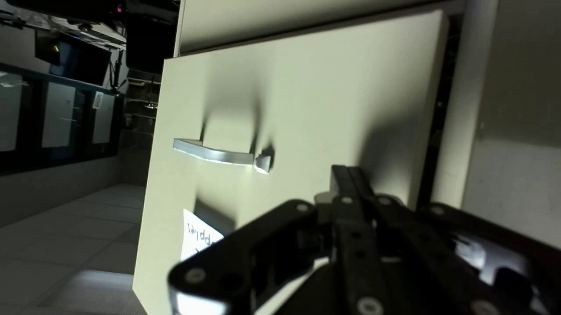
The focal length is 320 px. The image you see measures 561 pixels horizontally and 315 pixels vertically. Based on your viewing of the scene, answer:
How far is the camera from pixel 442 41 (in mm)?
148

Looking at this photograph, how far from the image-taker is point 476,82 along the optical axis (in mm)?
140

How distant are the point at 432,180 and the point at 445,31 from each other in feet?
0.227

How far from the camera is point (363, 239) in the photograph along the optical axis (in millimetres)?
95

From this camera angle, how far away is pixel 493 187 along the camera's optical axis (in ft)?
0.472

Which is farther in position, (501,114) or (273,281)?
(501,114)

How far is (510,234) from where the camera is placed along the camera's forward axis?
0.349ft

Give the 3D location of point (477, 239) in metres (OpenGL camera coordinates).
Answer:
(0.064, -0.027, -0.105)

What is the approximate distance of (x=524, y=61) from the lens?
141 millimetres

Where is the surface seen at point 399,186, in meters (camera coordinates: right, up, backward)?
(0.056, -0.013, -0.155)

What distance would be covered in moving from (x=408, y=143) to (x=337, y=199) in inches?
2.02

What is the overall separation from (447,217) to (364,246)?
42 mm

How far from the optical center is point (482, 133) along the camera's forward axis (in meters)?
0.141

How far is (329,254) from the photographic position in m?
0.125

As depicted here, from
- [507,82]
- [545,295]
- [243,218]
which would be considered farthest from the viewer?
[243,218]

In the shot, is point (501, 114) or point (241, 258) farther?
point (501, 114)

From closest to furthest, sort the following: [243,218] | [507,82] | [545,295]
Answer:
1. [545,295]
2. [507,82]
3. [243,218]

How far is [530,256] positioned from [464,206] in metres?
0.047

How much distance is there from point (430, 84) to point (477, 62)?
0.020 metres

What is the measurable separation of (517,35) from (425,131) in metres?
0.055

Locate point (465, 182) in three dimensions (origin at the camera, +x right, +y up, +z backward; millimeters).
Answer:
(80, -11, -141)

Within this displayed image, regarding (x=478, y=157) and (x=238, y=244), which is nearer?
(x=238, y=244)

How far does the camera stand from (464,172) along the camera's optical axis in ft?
0.463
